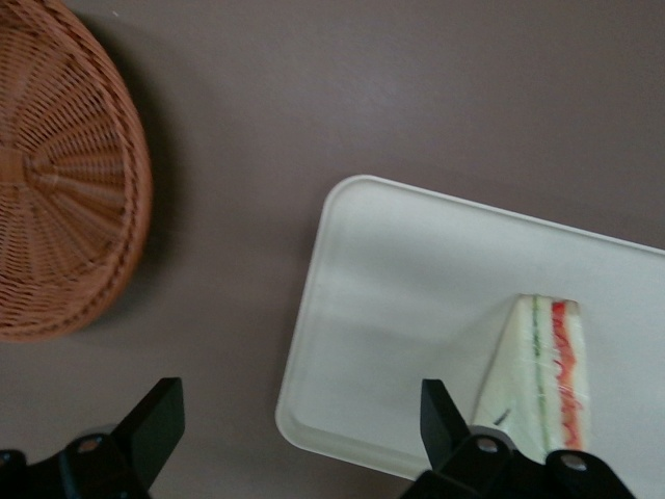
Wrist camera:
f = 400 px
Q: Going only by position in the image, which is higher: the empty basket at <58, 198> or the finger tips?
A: the empty basket at <58, 198>
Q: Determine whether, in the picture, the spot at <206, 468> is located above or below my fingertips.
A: below
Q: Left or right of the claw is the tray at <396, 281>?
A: right
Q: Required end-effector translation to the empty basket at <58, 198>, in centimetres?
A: left by 23, then up by 7, then forward by 21
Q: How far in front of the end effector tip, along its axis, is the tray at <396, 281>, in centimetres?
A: 19
